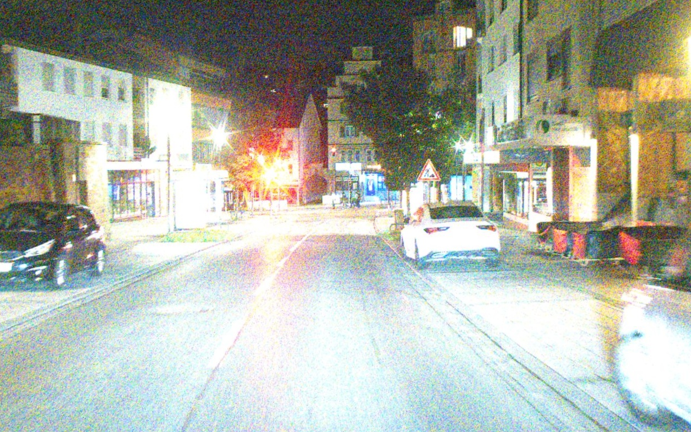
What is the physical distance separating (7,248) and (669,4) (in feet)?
46.3

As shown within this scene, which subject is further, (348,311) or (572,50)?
(572,50)

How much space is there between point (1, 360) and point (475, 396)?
189 inches

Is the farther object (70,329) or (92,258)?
(92,258)

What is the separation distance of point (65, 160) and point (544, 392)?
2432 cm

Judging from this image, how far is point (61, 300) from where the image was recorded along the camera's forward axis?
14.4 m

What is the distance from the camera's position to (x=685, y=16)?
17955mm

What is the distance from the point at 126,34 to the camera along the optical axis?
251 feet

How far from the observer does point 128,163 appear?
198 ft

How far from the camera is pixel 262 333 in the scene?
10397 mm

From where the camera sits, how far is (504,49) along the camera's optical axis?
42968 mm

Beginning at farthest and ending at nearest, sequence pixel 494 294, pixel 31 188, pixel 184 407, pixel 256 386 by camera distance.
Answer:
1. pixel 31 188
2. pixel 494 294
3. pixel 256 386
4. pixel 184 407

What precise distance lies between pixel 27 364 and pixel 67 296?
6375 millimetres

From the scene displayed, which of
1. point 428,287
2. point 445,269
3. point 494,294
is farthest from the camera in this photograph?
point 445,269

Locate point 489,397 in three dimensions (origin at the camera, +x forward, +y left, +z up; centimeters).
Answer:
(734, -117, -142)

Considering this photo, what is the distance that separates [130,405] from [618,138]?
20910 mm

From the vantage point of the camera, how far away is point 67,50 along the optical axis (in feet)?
180

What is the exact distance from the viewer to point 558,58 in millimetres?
29168

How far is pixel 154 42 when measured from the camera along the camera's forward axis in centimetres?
7340

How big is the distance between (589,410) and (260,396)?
2.55 m

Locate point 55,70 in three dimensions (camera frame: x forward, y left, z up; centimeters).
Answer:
(5058, 1670, 798)

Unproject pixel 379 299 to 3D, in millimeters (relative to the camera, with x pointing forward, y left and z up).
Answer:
(14637, -552, -1301)

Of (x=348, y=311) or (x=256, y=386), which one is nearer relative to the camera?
(x=256, y=386)
